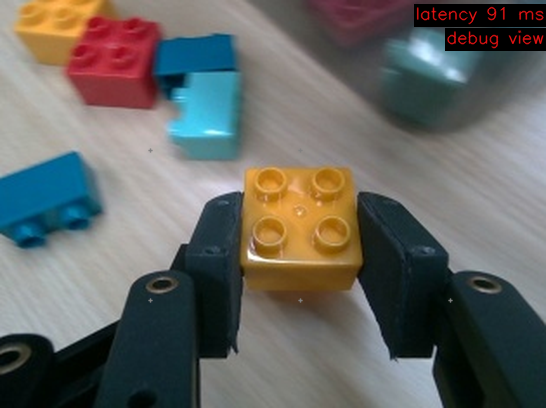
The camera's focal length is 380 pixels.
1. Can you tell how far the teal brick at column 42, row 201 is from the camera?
12.3 centimetres
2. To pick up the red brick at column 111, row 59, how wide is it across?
3.1 centimetres
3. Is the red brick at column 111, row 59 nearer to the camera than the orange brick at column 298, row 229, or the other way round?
the orange brick
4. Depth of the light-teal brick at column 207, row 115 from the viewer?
13.6 centimetres
